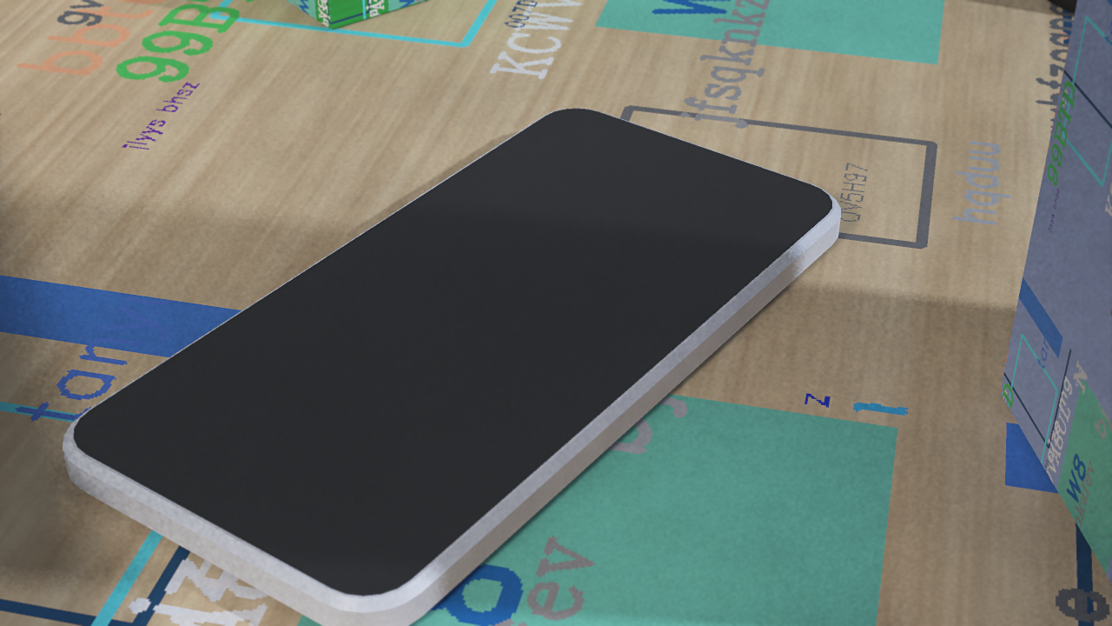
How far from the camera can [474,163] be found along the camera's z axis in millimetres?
375

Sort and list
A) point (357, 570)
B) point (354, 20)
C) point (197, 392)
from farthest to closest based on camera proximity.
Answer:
point (354, 20), point (197, 392), point (357, 570)

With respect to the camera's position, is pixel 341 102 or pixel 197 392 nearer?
pixel 197 392

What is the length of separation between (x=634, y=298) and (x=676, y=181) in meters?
0.046

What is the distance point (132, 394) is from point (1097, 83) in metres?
0.170

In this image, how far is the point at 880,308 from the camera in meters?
0.346

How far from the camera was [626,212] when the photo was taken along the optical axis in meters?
0.359

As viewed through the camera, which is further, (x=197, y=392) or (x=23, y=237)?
(x=23, y=237)

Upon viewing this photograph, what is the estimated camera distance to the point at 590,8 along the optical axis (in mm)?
461

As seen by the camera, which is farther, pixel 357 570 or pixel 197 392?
pixel 197 392

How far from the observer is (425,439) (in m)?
0.296

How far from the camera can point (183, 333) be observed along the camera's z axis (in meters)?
0.335

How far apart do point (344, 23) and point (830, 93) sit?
12.6cm

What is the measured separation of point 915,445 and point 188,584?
128 mm

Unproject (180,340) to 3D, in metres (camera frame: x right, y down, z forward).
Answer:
(-0.072, 0.005, 0.333)

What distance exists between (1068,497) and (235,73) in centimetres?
23.0

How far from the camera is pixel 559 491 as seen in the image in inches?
11.62

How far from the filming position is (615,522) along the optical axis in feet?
0.956

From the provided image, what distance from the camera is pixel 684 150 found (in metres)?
0.380

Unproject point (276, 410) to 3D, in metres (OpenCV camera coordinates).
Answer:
(-0.049, 0.017, 0.302)

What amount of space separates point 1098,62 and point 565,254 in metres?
0.114

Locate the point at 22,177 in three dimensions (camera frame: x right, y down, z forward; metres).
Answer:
(-0.118, -0.030, 0.383)

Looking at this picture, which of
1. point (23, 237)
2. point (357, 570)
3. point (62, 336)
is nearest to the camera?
point (357, 570)
